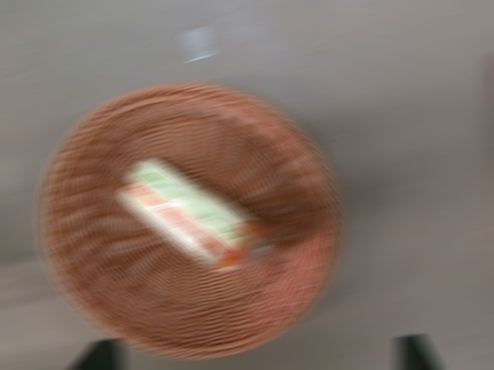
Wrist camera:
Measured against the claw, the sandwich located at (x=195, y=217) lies left.
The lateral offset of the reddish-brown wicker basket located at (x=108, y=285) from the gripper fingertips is 0.187 meters left.
